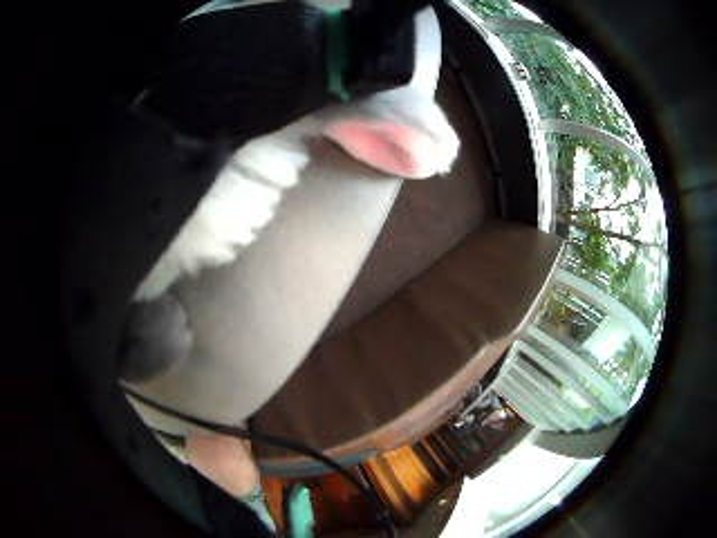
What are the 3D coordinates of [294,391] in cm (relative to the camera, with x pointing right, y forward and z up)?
(-23.7, 45.7, -45.2)

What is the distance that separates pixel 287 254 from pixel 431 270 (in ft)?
2.184

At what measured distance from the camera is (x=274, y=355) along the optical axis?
0.068 metres

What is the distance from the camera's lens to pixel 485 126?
1.825 feet

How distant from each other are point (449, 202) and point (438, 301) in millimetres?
382

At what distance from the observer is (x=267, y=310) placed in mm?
64

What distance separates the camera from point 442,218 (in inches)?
24.17

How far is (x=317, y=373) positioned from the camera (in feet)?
1.620

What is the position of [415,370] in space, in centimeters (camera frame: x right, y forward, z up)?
(14.2, 40.1, -30.8)

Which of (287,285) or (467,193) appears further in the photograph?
(467,193)

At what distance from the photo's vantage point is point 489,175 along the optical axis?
25.57 inches

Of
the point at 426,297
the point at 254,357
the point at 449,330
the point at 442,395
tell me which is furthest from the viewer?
the point at 426,297

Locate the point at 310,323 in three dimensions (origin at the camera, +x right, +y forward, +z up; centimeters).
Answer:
(-2.5, 7.4, -3.0)

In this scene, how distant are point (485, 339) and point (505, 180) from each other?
2.781ft

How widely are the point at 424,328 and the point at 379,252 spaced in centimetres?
28.6

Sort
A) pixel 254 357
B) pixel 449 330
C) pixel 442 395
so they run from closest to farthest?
1. pixel 254 357
2. pixel 442 395
3. pixel 449 330

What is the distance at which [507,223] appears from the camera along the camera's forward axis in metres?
0.621

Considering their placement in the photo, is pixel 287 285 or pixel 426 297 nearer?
pixel 287 285

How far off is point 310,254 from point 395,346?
50.7 centimetres

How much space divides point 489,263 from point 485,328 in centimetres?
25.6

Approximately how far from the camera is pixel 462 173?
593 millimetres

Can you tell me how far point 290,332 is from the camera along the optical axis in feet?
0.228
